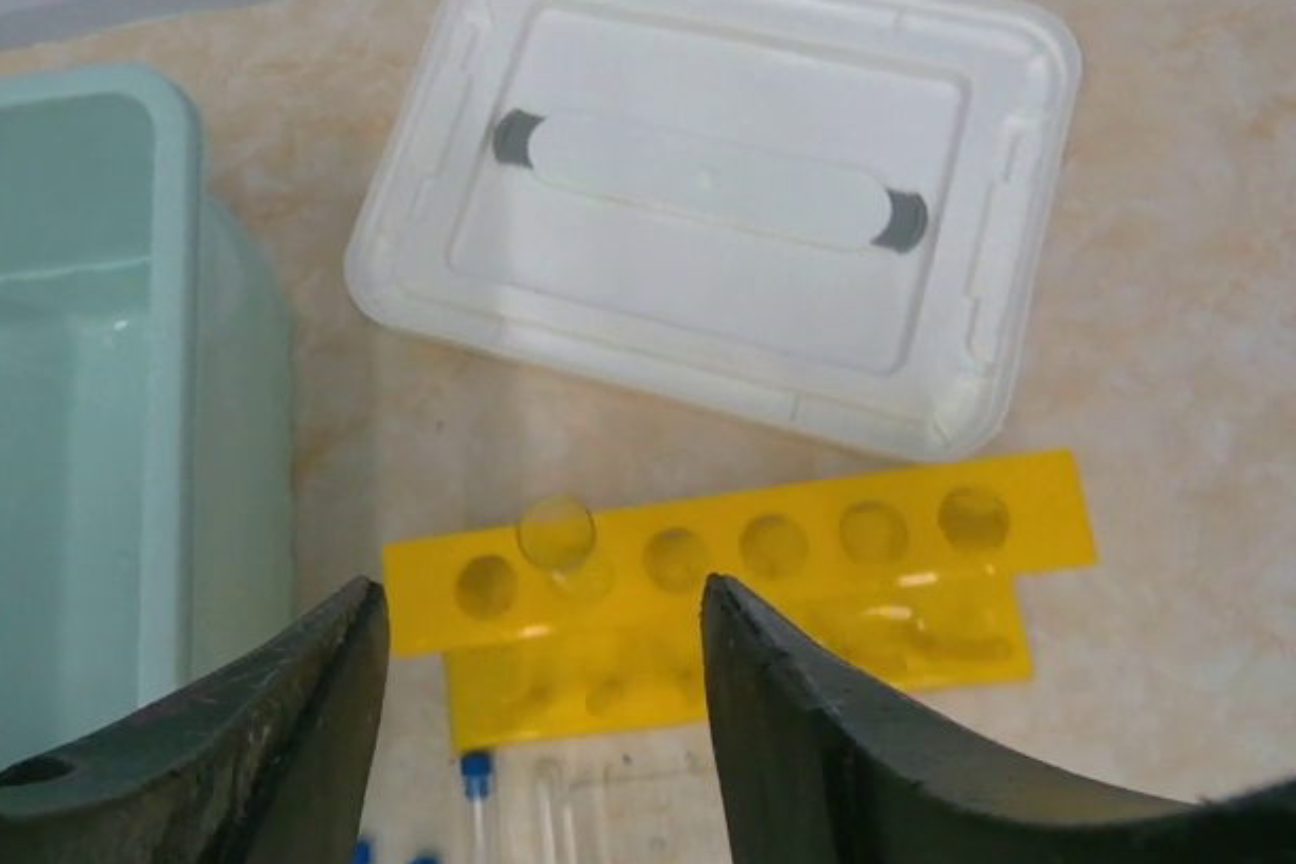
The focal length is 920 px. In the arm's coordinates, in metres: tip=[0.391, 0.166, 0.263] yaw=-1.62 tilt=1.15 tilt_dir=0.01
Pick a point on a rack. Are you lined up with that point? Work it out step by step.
Rack: pixel (823, 573)
Where the gripper would land if lowered vertically: (633, 674)
Gap right in the image: about 0.066 m
Gap up in the image: about 0.027 m
Image right, in the arm's axes = (cos(yaw), sin(yaw)) = (cos(-1.62), sin(-1.62)) = (-0.049, -0.999)
Image up, in the arm's axes = (-sin(yaw), cos(yaw)) = (0.999, -0.049)
Move = gap right * image right + gap up * image up = 0.066 * (-0.049, -0.999) + 0.027 * (0.999, -0.049) = (0.024, -0.067) m
Goal = tip + move = (0.391, 0.166) + (0.024, -0.067) = (0.415, 0.099) m
Length of the move = sqrt(0.024^2 + (-0.067)^2) = 0.071 m
Lined up (within 0.02 m)? 0.071 >= 0.02, so no
